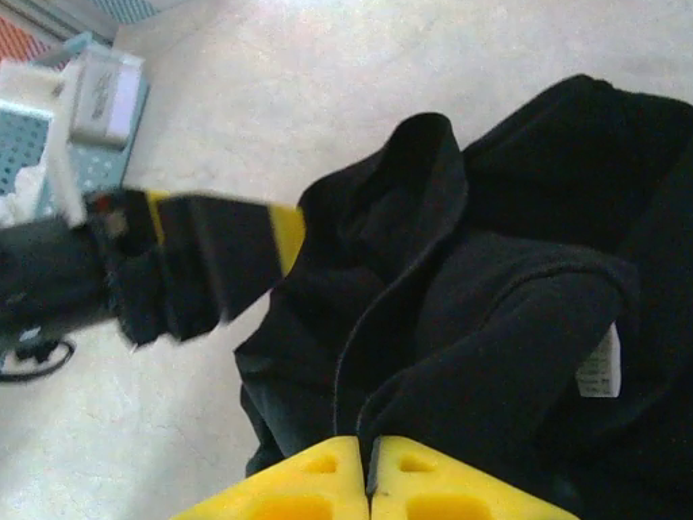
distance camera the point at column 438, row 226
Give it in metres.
0.29

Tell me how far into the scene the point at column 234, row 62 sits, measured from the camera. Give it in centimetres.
55

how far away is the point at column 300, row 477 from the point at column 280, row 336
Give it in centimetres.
24

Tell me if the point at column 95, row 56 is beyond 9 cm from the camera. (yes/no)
yes

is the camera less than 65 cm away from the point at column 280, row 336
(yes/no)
yes

